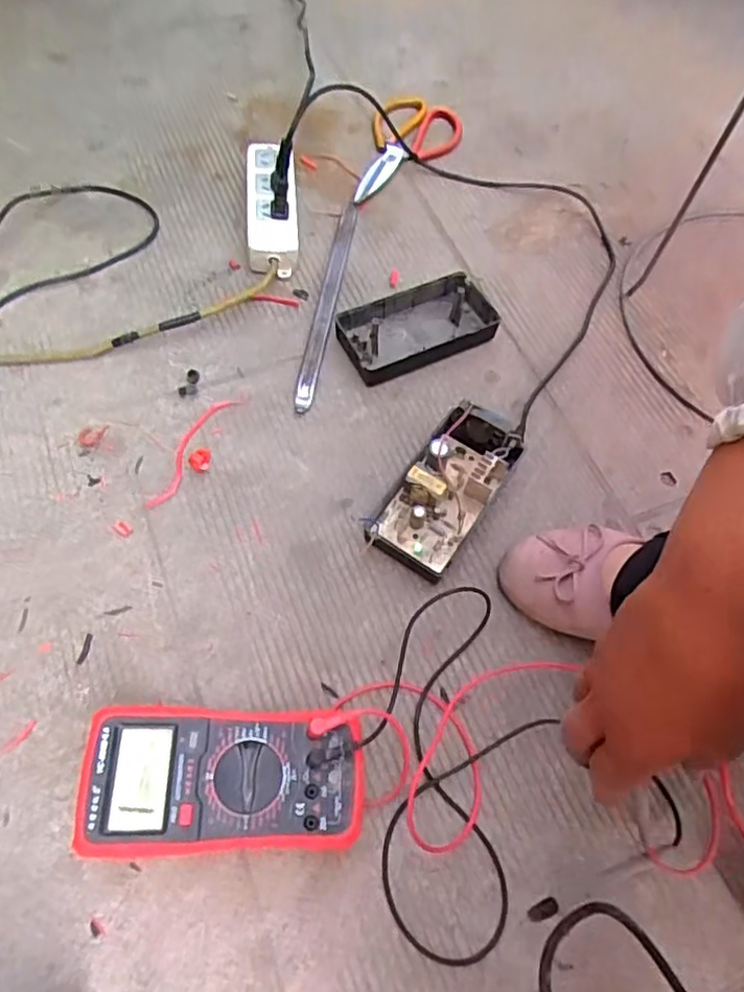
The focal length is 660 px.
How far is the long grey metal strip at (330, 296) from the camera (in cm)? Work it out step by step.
Opposite edges: (354, 203), (298, 414)
Real size ~ 22.5 cm
Size in the image = sqrt((354 - 298)**2 + (414 - 203)**2) = 218 px
Distance = focal length * real size / size in the image = 660 * 22.5 / 218 = 68.1 cm
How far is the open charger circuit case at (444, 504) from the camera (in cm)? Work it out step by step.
Opposite edges: (495, 415), (397, 560)
Real size ~ 15.3 cm
Size in the image = sqrt((495 - 397)**2 + (560 - 415)**2) = 175 px
Distance = focal length * real size / size in the image = 660 * 15.3 / 175 = 57.7 cm
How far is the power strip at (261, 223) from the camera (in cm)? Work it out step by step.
Opposite edges: (278, 144), (277, 277)
Real size ~ 14.5 cm
Size in the image = sqrt((278 - 277)**2 + (277 - 144)**2) = 133 px
Distance = focal length * real size / size in the image = 660 * 14.5 / 133 = 72.0 cm
